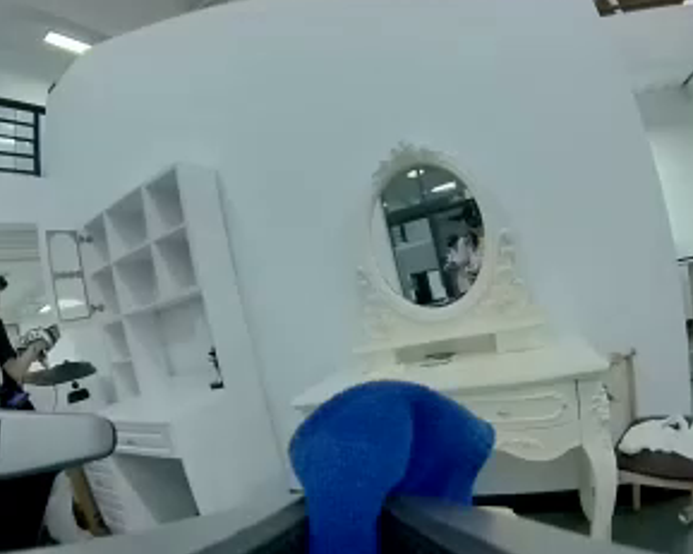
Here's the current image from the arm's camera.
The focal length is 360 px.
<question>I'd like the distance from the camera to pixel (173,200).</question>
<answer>172.2 centimetres.</answer>
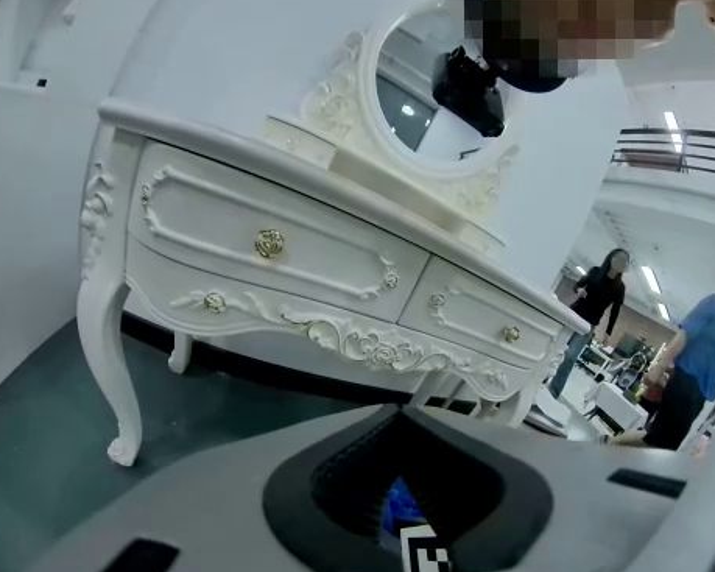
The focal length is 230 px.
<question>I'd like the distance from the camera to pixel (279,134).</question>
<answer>45.1 centimetres.</answer>
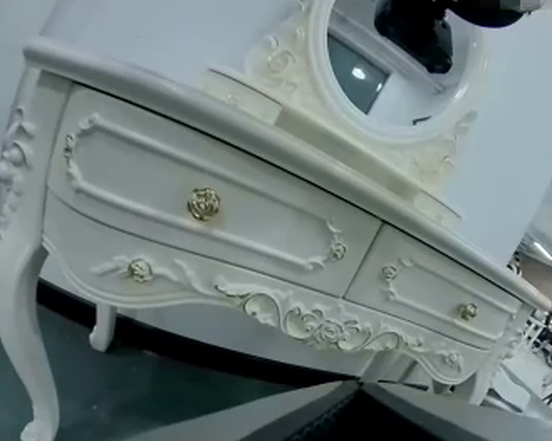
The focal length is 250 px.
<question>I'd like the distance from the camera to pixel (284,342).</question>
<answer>82.5 centimetres.</answer>
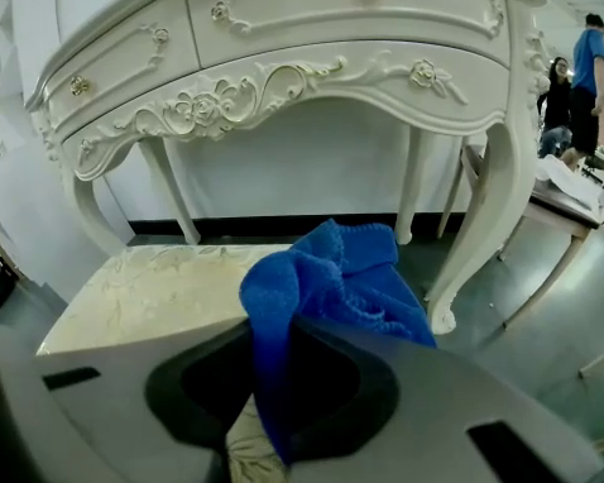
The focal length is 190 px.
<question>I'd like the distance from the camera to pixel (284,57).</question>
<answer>14.6 centimetres.</answer>
